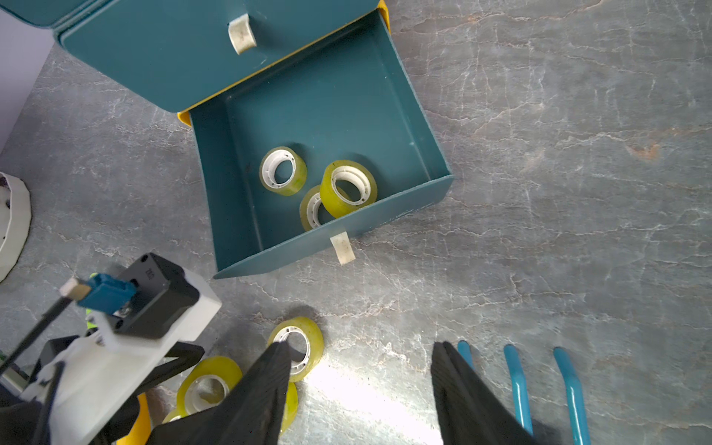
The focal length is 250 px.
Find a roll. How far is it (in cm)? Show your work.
Location: (280, 155)
Edge pixels: (261, 163), (306, 178)
Apparent size = √((306 − 261)² + (178 − 163)²) = 47 px
Actual size ≈ 4.6 cm
Depth = focal length × actual size ÷ apparent size = 250 × 4.6 ÷ 47 = 24.5 cm
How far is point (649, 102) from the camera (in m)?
0.20
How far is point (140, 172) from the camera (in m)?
0.30
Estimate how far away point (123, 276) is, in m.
0.14
